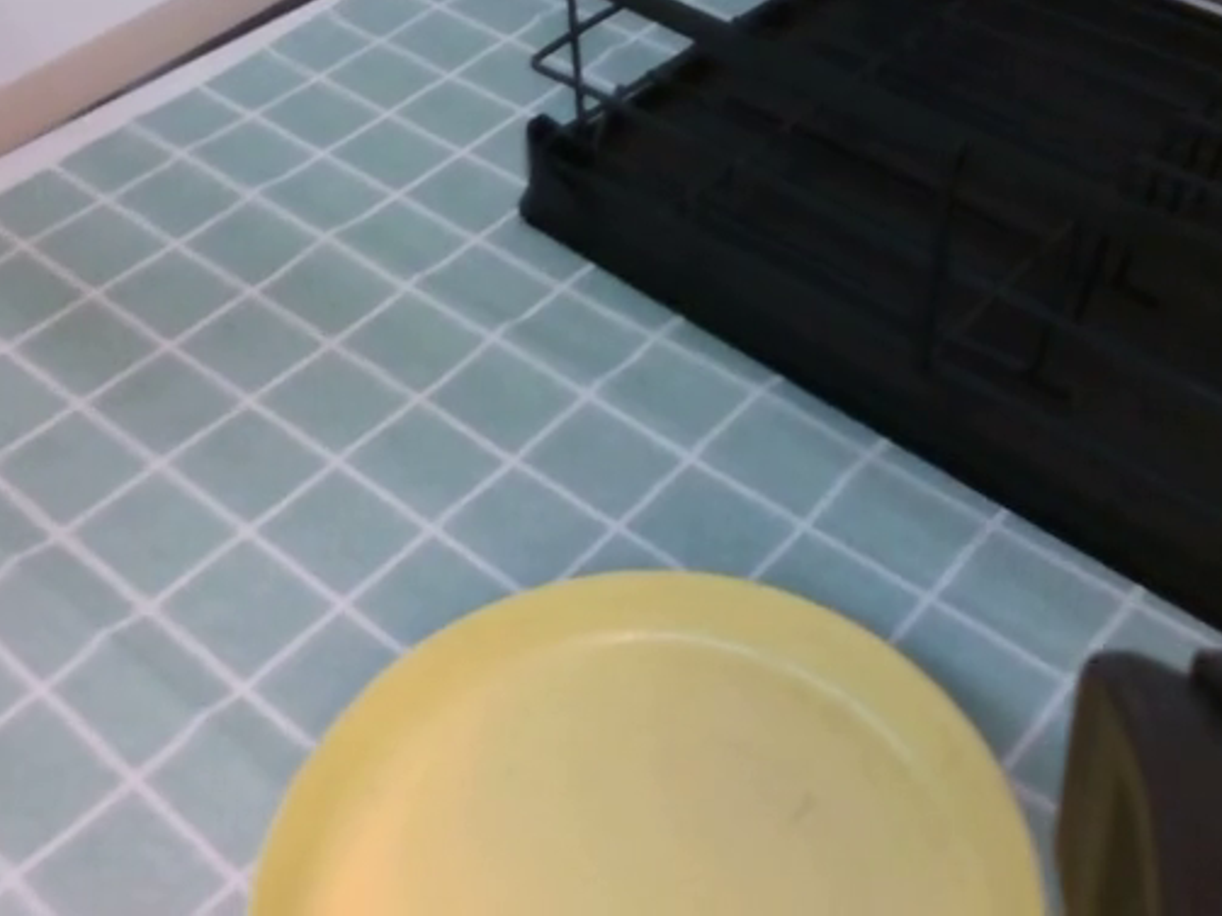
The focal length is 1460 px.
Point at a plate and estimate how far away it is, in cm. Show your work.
Pixel: (647, 771)
Edge pixels: (321, 744), (985, 744)
Span in pixels = 985 - 321 = 664 px
Physical span: about 18.2 cm
Depth = focal length * physical span / span in pixels = 1460 * 18.2 / 664 = 40.0 cm
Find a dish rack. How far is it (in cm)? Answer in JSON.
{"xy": [793, 212], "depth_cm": 57.6}
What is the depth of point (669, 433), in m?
0.51
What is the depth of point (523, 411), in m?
0.52
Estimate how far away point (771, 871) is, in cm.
38.7
